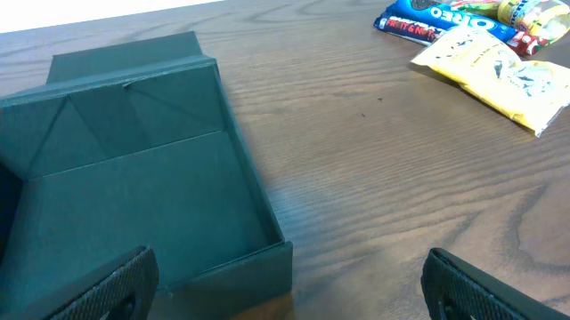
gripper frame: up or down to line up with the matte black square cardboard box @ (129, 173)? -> Down
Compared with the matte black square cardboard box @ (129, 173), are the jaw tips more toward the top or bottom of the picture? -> Bottom
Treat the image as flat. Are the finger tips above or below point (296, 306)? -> Above
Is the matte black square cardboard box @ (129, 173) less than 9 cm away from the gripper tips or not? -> No
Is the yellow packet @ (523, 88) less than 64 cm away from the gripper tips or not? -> Yes
